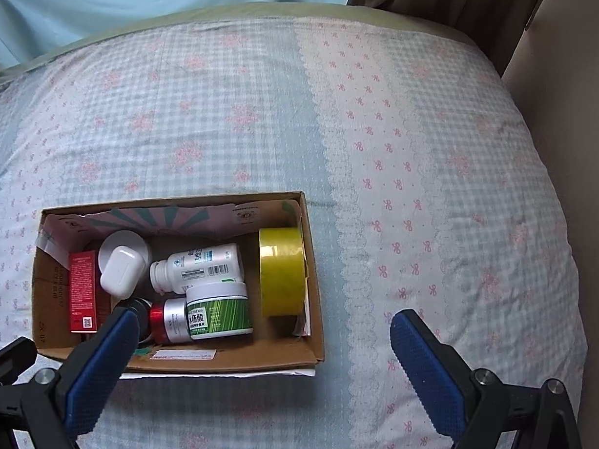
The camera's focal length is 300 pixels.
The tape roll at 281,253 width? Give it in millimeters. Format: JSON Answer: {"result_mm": 41}
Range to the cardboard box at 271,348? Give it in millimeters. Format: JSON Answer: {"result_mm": 287}
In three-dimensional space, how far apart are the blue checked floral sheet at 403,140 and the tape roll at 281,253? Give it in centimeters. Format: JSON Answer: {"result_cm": 28.7}
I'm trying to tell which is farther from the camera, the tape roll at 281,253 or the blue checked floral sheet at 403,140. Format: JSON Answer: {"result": "blue checked floral sheet"}
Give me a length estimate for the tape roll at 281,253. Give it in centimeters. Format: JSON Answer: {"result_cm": 8.6}
